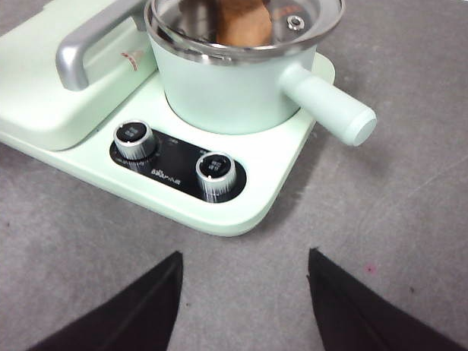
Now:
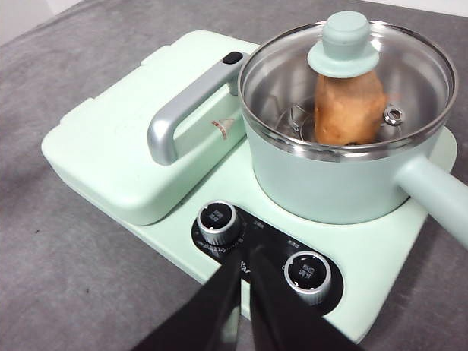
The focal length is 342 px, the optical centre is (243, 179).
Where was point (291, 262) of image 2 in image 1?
[201, 161]
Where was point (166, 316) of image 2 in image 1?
[93, 235]
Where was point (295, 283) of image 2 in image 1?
[206, 175]
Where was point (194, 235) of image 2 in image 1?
[113, 154]
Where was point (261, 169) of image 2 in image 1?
[171, 89]
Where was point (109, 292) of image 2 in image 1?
[31, 223]
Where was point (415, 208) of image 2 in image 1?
[303, 118]
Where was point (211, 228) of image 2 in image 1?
[128, 142]
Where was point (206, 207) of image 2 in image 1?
[121, 126]
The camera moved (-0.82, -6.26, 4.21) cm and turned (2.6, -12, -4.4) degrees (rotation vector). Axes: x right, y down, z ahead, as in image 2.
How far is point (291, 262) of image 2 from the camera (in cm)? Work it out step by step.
Same point in image 1: (201, 161)
Lens distortion: small
With the camera's turn undone = (201, 161) rotated by (-2.6, 12, 4.4) degrees = (274, 176)
Parallax in y = 176 - 262 = -86 px
Pixels from centre = 176 - 179 = -3 px
Depth = (focal length × move down - pixels from centre × move ahead) / parallax = (342 × (-6.26) - (-3) × 4.21) / (-86) = (-2140.92 - (-12.63)) / (-86) = -2128.29 / (-86) = 24.7 cm
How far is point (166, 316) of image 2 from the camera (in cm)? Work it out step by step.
Same point in image 1: (93, 235)
Lens distortion: small
With the camera's turn undone = (93, 235) rotated by (-2.6, 12, 4.4) degrees = (167, 238)
Parallax in y = 238 - 316 = -78 px
Pixels from centre = 238 - 179 = 59 px
Depth = (focal length × move down - pixels from centre × move ahead) / parallax = (342 × (-6.26) - 59 × 4.21) / (-78) = (-2140.92 - 248.39) / (-78) = -2389.31 / (-78) = 30.6 cm
